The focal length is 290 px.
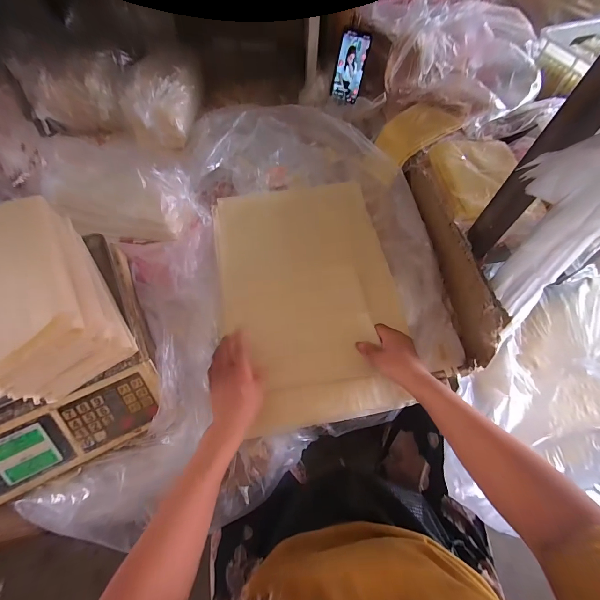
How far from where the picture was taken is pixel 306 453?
1.557ft

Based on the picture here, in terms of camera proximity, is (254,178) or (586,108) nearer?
(586,108)

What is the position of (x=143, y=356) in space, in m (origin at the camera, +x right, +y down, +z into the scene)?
(-0.225, 0.081, 0.421)

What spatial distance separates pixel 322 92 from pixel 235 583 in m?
0.965

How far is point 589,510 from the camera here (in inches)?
10.50

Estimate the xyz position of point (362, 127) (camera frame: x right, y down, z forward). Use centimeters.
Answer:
(16.0, -44.6, 75.3)

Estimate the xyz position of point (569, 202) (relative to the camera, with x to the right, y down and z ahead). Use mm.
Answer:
(282, -102, 305)

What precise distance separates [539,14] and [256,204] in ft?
4.056

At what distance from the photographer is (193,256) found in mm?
576

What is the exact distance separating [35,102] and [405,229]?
0.887 m

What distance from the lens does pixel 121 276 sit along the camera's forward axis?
0.482 m

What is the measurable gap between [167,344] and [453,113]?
738 millimetres

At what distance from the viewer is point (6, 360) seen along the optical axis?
291 millimetres

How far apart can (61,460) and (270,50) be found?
1.208 meters

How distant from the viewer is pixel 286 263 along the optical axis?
0.686 metres

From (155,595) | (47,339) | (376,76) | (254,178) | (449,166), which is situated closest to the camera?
(155,595)

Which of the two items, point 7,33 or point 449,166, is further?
point 7,33

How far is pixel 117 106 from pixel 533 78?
96.9 cm

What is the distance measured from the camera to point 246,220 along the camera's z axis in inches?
25.71

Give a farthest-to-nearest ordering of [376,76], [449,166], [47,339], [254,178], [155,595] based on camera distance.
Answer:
[376,76] → [254,178] → [449,166] → [47,339] → [155,595]

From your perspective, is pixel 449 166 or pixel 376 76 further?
pixel 376 76

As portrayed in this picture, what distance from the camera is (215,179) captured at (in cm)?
69.4

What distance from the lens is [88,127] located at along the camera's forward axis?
28.18 inches
